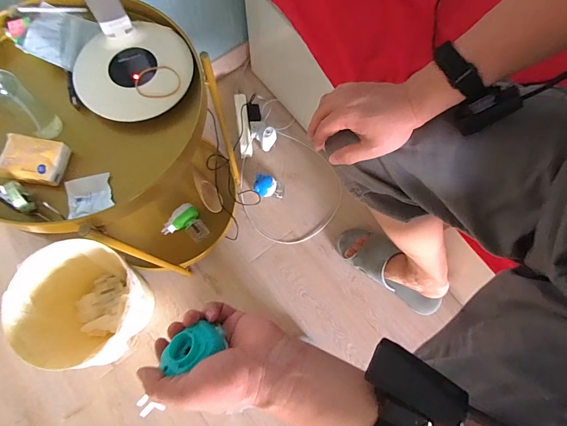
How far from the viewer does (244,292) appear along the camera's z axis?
0.881 metres

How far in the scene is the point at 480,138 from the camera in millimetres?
442

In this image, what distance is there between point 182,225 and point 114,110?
0.399 meters

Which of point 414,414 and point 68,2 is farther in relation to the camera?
point 68,2

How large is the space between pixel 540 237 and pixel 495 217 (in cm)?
5.9

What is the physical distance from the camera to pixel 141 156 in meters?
0.617

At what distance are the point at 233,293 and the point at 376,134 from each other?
1.983ft

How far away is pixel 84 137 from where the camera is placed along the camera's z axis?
565 millimetres

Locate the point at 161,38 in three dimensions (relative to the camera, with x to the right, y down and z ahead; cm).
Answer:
(-17.9, -25.4, 49.1)

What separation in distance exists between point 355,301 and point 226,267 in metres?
0.346

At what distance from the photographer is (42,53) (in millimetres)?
483

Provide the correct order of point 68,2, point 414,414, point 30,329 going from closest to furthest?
point 414,414 < point 68,2 < point 30,329

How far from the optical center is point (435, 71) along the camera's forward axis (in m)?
0.387

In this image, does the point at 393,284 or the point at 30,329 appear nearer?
the point at 30,329

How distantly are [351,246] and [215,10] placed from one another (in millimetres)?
704

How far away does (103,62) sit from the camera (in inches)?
18.89

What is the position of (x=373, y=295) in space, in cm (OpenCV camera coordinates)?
(23.1, 21.2, 87.1)

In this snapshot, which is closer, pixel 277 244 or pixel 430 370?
pixel 430 370

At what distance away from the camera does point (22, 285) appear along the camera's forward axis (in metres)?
0.645

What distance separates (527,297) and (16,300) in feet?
2.779

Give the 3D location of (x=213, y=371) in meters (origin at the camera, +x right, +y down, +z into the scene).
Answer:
(-0.057, 0.129, 0.276)

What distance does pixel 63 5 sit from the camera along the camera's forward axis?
521 millimetres

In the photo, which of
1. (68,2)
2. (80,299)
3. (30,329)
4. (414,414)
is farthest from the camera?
(80,299)
